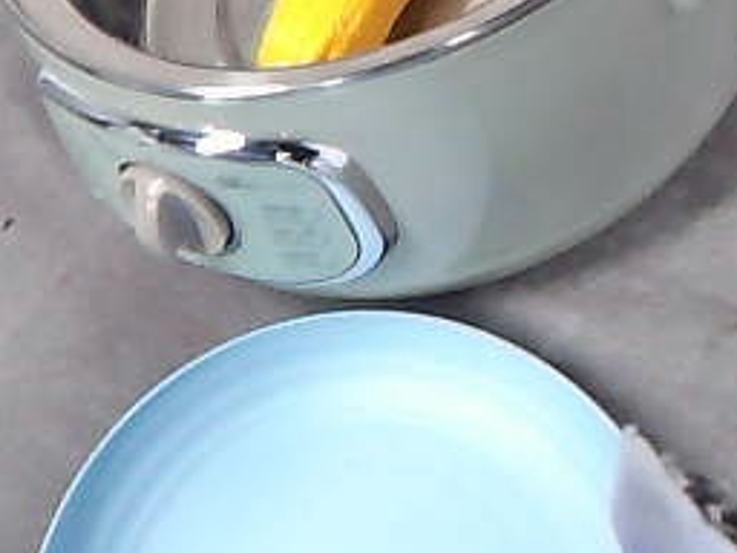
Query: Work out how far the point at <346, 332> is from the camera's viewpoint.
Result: About 0.428 m.
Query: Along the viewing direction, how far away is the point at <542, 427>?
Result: About 0.407 m.
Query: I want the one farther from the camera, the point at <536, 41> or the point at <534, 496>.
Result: The point at <534, 496>.
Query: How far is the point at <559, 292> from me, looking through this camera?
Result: About 0.441 m.
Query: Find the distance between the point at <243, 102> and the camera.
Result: About 0.344 m.
